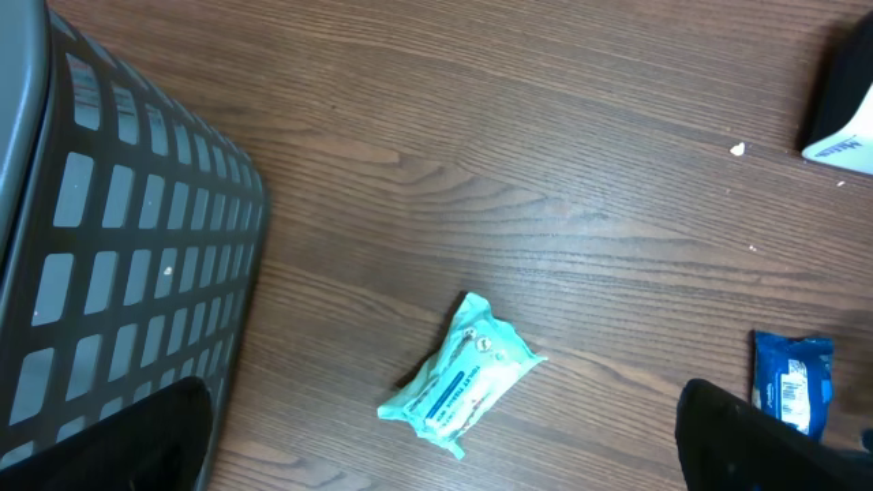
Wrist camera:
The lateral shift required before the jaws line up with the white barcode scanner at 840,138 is 29.8cm to the right.
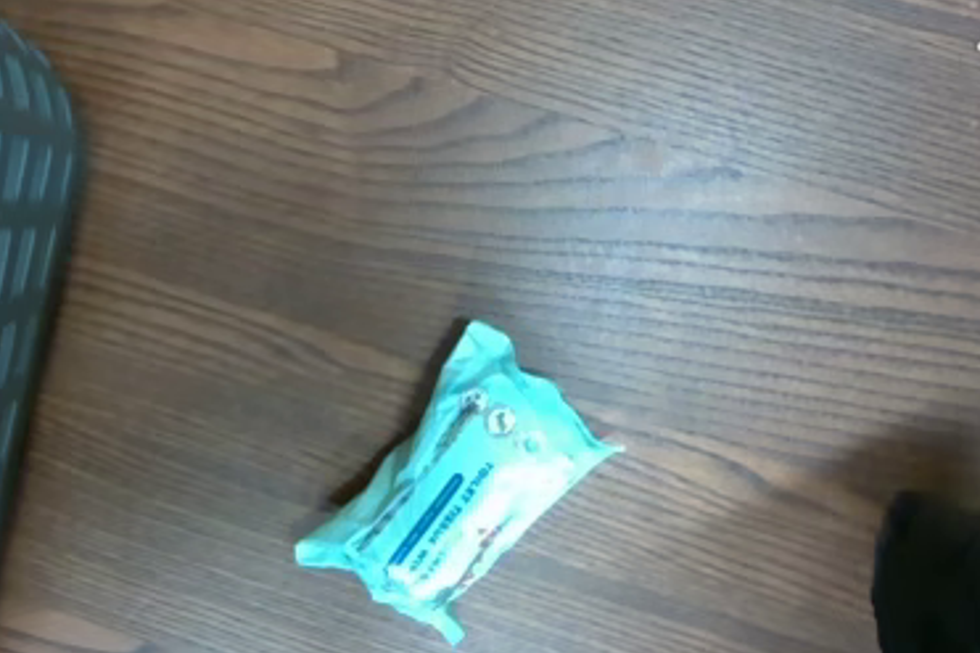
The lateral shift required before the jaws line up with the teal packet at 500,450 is 3.6cm to the right.
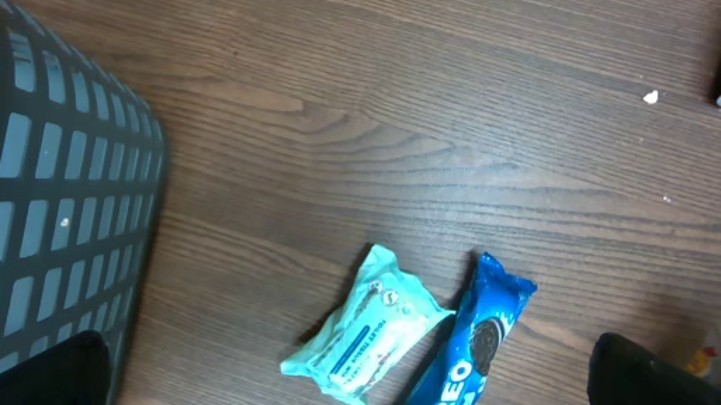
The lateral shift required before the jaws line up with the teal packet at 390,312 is 3.6cm to the right.
